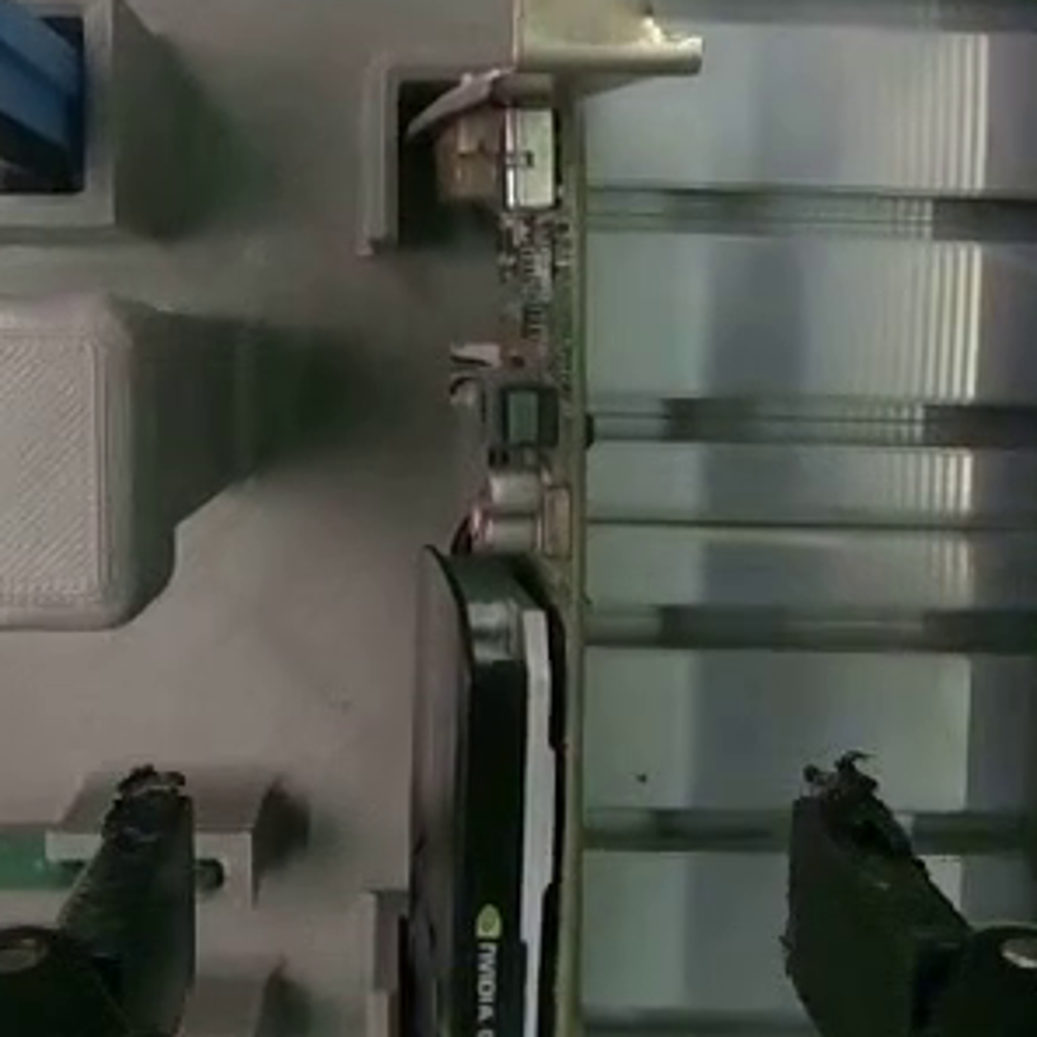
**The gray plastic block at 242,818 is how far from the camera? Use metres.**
0.241 m

